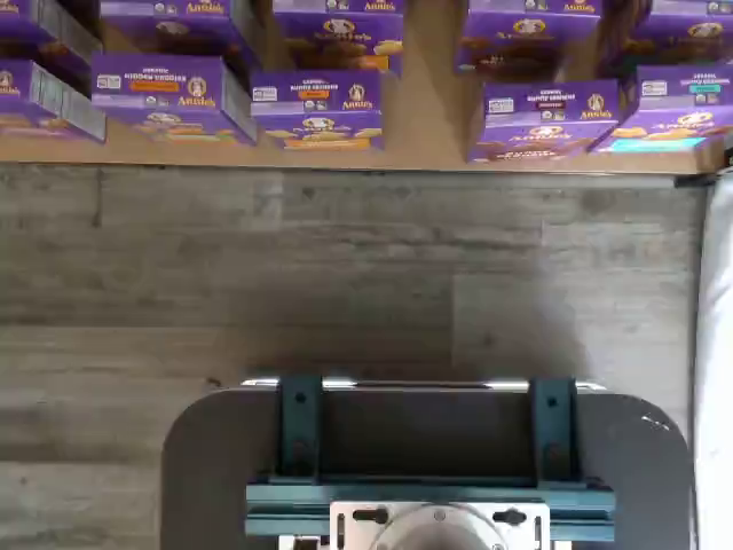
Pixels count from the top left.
The camera depth at pixel (344, 325) is 0.986 metres.
The camera depth at pixel (597, 344) is 0.974 metres.
Weighing pixel (231, 259) against pixel (514, 410) for camera distance, the nearer is pixel (514, 410).
In the comparison between pixel (297, 160) and pixel (406, 520), the closer to the camera is pixel (406, 520).
Pixel (218, 197) sits 0.988 metres from the camera.
